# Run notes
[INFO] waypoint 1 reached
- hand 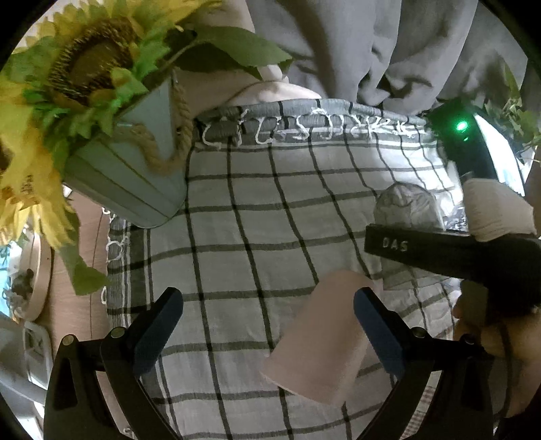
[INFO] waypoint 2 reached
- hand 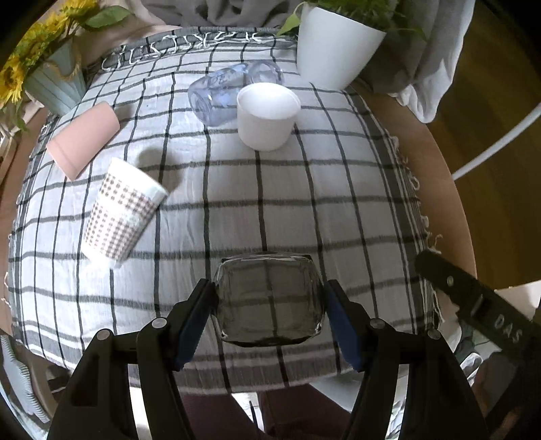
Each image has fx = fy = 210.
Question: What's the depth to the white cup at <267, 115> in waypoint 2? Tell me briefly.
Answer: Somewhere near 18.5 centimetres.

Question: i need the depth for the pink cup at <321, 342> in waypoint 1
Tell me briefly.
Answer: 12.2 centimetres, roughly.

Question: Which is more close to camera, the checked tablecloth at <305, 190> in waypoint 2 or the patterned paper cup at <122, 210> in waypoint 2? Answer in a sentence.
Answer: The patterned paper cup sits closer.

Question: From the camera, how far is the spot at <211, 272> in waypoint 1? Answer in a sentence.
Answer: The depth is 21.0 centimetres.

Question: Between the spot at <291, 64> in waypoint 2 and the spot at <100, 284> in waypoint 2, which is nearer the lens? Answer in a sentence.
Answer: The spot at <100, 284> in waypoint 2 is in front.

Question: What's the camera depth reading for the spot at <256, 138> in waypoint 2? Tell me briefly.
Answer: Maybe 21.4 centimetres.

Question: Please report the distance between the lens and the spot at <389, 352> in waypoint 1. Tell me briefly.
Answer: Maybe 6.5 centimetres.

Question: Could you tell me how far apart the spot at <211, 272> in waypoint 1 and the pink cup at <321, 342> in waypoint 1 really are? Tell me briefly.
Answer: Straight line: 13.3 centimetres.

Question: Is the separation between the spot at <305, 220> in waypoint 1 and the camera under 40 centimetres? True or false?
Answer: True

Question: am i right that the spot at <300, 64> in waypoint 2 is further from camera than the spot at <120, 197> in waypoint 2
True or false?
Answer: True

